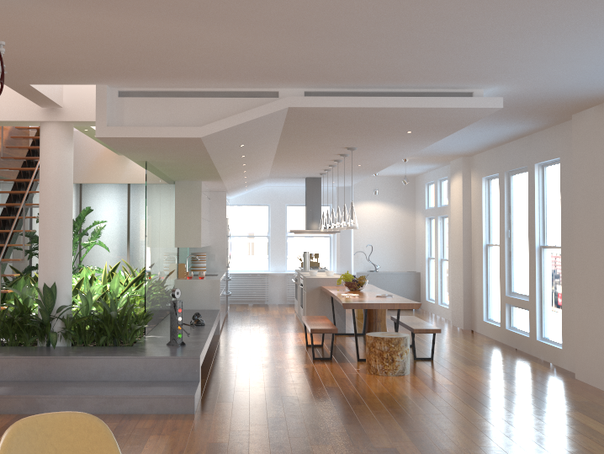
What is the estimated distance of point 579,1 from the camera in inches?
161

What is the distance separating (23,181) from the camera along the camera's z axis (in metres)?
9.45

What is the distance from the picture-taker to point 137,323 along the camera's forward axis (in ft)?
25.0

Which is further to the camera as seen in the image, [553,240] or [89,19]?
[553,240]

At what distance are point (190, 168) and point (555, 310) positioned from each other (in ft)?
15.1

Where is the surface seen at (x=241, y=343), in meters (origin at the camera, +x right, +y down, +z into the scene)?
(-0.83, 1.58, 10.13)

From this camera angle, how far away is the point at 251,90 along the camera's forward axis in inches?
250

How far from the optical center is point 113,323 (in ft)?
23.4

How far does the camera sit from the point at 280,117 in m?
6.66

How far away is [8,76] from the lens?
18.9 feet

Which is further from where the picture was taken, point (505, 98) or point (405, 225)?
point (405, 225)

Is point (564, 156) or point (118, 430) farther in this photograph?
point (564, 156)

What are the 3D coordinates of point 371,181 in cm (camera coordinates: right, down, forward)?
(145, -96, 1575)

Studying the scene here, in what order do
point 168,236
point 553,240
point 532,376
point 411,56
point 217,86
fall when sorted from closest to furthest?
point 411,56
point 217,86
point 532,376
point 553,240
point 168,236

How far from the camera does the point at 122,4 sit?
158 inches

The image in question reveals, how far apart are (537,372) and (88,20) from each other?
19.8 ft

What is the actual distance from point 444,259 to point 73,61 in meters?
9.57

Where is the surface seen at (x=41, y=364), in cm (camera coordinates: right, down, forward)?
(-232, 122, 656)

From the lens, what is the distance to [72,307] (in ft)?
23.7

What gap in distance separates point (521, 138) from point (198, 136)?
5.08m

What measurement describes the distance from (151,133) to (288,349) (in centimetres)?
434

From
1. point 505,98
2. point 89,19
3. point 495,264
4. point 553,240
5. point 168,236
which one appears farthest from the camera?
point 495,264

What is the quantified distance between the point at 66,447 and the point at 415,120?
4.96 metres
